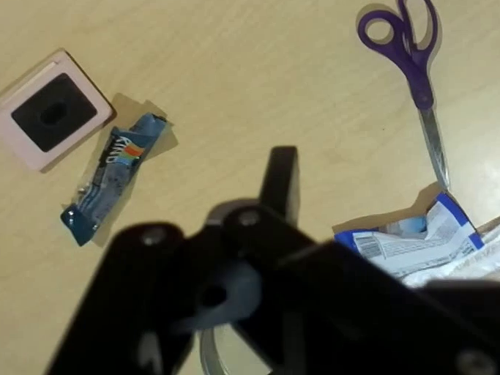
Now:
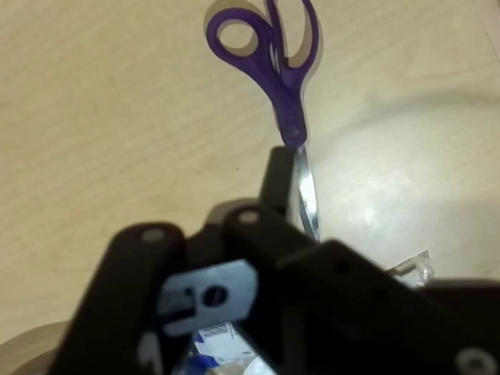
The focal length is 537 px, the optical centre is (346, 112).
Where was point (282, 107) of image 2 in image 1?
[413, 80]
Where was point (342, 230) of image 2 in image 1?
[465, 178]
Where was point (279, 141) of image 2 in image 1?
[413, 106]
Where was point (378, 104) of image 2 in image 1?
[488, 74]
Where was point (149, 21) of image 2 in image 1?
[320, 25]
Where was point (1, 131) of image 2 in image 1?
[229, 106]
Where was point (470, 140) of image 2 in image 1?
out of view
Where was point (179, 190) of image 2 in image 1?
[343, 145]
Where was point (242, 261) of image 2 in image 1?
on the gripper
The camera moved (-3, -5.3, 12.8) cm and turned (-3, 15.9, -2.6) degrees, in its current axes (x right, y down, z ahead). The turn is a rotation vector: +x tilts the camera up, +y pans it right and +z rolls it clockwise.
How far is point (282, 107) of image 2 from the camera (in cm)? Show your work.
Match in image 1: (413, 80)
Lens distortion: small
Corrected for the turn = (413, 80) rotated by (3, -15.9, 2.6) degrees = (265, 51)
Disparity in y = 51 - 107 = -56 px
Pixels from centre = 51 - 112 = -61 px
Depth = (focal length · move down - pixels from centre · move ahead) / disparity = (537 · (-5.3) - (-61) · 12.8) / (-56) = (-2846.1 - (-780.8)) / (-56) = -2065.3 / (-56) = 36.9 cm
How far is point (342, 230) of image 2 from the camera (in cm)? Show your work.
Match in image 1: (465, 178)
Lens distortion: small
Corrected for the turn = (465, 178) rotated by (3, -15.9, 2.6) degrees = (311, 150)
Disparity in y = 150 - 230 = -80 px
Pixels from centre = 150 - 112 = 38 px
Depth = (focal length · move down - pixels from centre · move ahead) / disparity = (537 · (-5.3) - 38 · 12.8) / (-80) = (-2846.1 - 486.4) / (-80) = -3332.5 / (-80) = 41.7 cm
